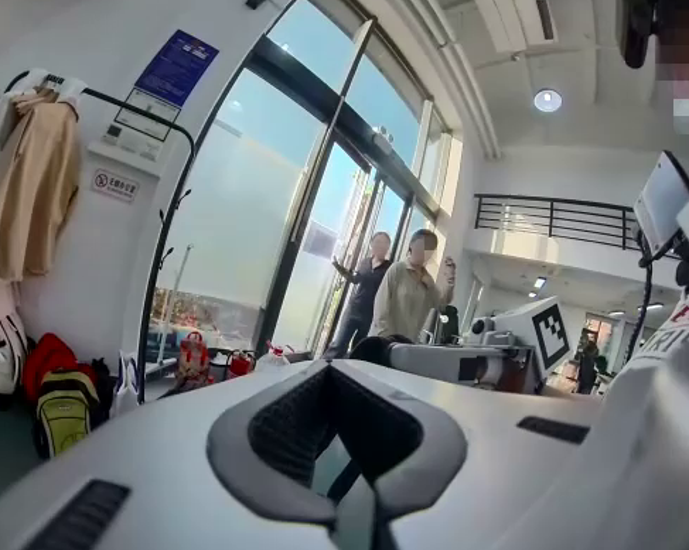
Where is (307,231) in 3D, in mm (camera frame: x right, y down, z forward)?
(-344, -411, 1941)

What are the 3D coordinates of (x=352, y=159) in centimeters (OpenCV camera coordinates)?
(10.5, -125.8, 211.4)

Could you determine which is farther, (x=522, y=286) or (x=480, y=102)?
(x=522, y=286)

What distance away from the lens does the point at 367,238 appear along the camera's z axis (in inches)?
98.37

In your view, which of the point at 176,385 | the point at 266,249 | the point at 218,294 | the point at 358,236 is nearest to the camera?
the point at 176,385

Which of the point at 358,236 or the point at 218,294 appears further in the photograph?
the point at 358,236

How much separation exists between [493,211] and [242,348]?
523.1 cm

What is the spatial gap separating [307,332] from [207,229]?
1.442m

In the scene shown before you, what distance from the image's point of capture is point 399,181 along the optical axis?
8.743 feet

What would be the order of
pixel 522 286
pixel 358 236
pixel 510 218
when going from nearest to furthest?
pixel 358 236
pixel 510 218
pixel 522 286

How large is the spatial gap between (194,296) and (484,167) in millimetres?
5903

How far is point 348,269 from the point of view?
2399 millimetres

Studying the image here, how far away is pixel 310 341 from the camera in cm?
228.5

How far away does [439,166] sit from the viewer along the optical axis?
11.813 feet

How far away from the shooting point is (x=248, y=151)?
1.406 m

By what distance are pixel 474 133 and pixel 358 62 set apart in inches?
136.83

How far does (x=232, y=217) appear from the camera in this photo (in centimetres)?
144.6

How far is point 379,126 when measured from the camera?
2.155m

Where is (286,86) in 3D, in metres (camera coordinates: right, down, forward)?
(-0.486, -1.637, 1.412)

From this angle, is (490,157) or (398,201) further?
(490,157)

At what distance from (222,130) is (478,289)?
6.068m

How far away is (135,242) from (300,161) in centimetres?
145.6

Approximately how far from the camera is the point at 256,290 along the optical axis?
1.730 meters
